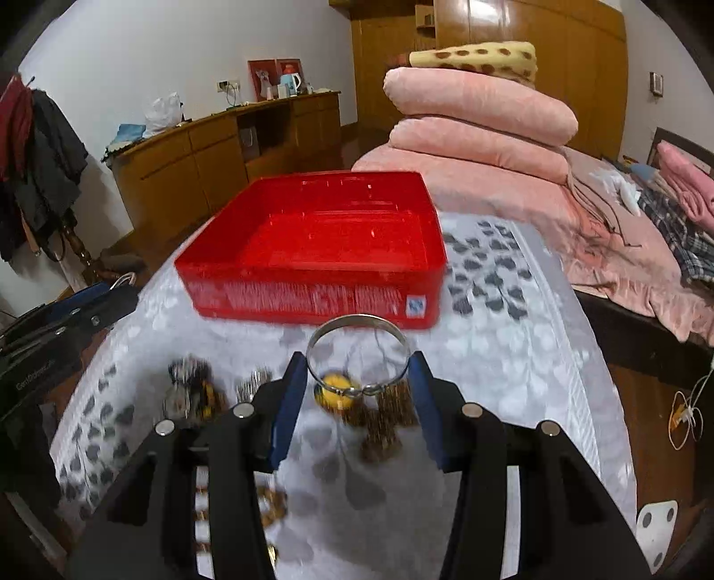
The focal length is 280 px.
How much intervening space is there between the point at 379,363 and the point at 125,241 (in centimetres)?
196.4

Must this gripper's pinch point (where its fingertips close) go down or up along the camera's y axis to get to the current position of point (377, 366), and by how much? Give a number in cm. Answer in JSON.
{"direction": "down", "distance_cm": 2.2}

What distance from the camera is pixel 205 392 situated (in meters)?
0.175

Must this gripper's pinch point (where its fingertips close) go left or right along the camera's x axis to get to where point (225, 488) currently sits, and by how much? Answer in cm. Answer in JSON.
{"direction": "left", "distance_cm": 3.1}

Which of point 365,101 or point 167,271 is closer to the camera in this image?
point 167,271

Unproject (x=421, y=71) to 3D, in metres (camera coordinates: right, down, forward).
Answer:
(0.201, -0.709, 0.648)

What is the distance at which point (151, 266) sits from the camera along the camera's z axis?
49.76 inches

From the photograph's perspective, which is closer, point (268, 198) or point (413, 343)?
point (413, 343)

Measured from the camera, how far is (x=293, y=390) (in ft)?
0.307

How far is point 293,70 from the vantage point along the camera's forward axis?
2.024 meters

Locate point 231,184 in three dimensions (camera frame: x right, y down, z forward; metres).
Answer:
(-0.835, -0.715, 1.575)

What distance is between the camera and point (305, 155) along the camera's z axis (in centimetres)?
214.3

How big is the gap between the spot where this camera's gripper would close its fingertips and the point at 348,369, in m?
0.084

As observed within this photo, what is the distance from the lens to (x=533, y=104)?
541 millimetres

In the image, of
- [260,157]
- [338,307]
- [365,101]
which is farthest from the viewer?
[365,101]

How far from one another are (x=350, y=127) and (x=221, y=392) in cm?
393.0

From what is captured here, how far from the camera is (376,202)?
0.388 meters

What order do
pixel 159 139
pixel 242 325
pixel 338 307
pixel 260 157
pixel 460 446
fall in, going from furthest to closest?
pixel 260 157 > pixel 159 139 > pixel 242 325 > pixel 338 307 > pixel 460 446

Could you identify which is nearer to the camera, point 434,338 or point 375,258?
point 434,338

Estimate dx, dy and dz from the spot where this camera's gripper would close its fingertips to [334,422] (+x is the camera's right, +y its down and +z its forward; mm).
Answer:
(-18, 55, 48)

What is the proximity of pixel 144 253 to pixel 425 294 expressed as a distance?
1.862 meters

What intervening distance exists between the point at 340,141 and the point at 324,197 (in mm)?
2600

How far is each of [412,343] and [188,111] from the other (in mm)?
2214

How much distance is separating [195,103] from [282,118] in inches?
29.42

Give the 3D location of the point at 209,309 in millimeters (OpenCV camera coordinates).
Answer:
(-147, 17, 243)

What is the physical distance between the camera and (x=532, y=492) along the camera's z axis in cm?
4.6

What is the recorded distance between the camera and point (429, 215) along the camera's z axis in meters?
0.289
